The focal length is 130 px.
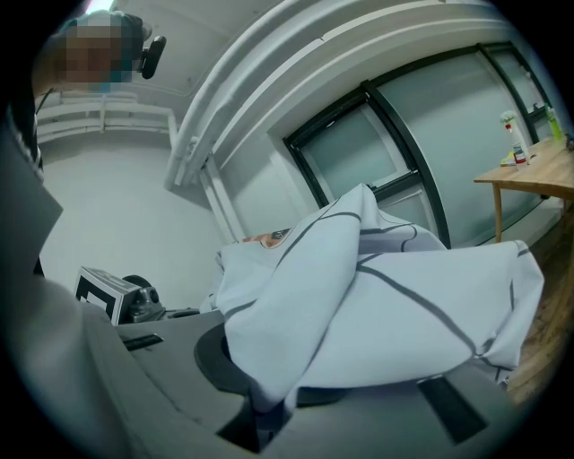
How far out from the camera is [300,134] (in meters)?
1.11

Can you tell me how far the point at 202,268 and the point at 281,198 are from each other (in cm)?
104.0

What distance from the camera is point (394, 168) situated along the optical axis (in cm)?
88.8

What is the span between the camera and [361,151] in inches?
38.23

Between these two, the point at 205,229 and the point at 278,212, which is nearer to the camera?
the point at 278,212

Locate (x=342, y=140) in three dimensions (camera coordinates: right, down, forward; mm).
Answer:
(485, -779, 1014)

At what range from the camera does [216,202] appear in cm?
123.9

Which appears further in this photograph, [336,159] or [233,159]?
[233,159]

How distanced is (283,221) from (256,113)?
1.00m

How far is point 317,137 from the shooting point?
1103mm

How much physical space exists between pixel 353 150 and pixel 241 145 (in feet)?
3.38

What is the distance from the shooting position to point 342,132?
38.98 inches

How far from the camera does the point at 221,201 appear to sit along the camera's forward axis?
117.6 cm

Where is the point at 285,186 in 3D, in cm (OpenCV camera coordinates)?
(-0.9, -33.2, 103.7)

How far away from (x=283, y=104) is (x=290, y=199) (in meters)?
0.78

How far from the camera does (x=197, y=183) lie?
150.2 centimetres
